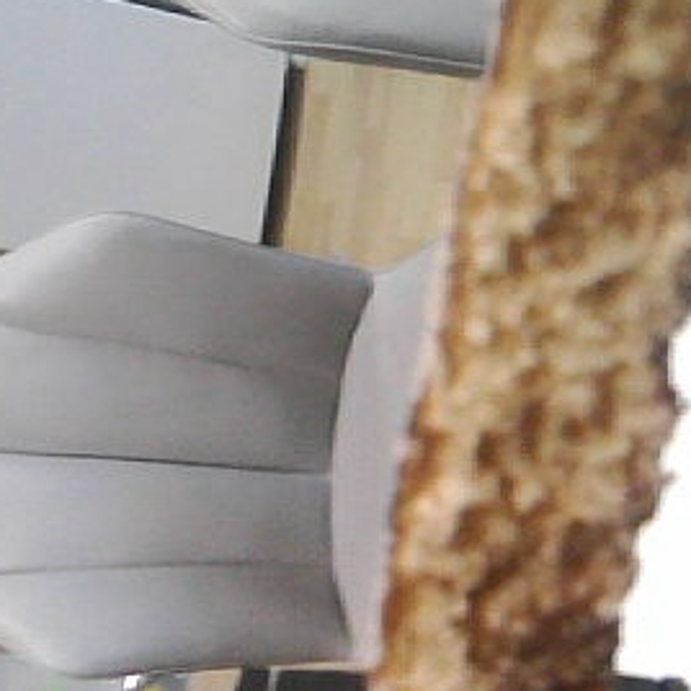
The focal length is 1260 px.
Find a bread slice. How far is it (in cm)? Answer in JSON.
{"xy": [640, 3], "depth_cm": 7.0}
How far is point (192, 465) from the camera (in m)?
1.428
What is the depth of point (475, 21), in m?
0.944
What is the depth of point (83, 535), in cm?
136.0
